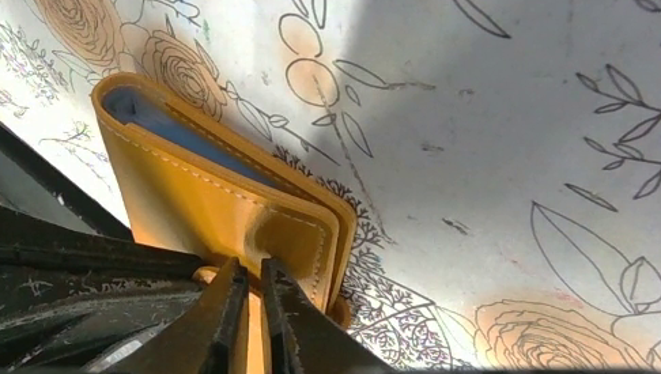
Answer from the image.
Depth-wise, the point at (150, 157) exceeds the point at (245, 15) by 28 millimeters.
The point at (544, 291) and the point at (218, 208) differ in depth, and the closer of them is the point at (544, 291).
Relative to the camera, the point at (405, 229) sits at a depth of 127 millimeters.
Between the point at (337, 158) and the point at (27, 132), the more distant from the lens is the point at (27, 132).
